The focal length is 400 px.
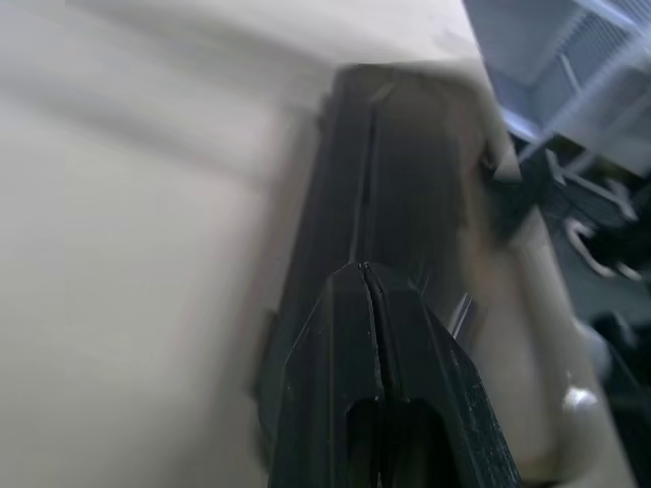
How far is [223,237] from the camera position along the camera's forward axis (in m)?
0.147

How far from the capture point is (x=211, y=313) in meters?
0.127

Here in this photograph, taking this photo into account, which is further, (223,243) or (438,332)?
(223,243)

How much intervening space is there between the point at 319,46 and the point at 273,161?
0.133 metres

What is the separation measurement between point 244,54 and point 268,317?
16.9cm

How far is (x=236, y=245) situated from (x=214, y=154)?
0.050 metres

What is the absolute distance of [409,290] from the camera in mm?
73

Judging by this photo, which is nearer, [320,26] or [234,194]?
[234,194]

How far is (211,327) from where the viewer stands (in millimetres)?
124

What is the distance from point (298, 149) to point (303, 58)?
0.095 metres

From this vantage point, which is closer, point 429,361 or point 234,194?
point 429,361

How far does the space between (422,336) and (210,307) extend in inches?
3.28

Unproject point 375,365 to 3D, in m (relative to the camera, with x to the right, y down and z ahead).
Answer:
(0.008, 0.018, 0.061)

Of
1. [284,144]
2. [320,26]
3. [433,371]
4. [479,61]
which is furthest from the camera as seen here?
[479,61]

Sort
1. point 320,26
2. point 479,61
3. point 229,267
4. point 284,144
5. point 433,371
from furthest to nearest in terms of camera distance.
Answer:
point 479,61
point 320,26
point 284,144
point 229,267
point 433,371

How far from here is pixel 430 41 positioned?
36.7 centimetres

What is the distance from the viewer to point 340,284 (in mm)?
76

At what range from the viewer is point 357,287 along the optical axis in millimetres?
75

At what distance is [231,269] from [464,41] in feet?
1.266

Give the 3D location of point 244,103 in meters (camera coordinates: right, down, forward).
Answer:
(-0.041, -0.072, 0.201)

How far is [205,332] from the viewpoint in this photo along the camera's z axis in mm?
123

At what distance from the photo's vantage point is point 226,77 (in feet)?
0.689

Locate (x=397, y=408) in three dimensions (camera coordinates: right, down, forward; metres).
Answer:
(0.010, 0.023, 0.057)
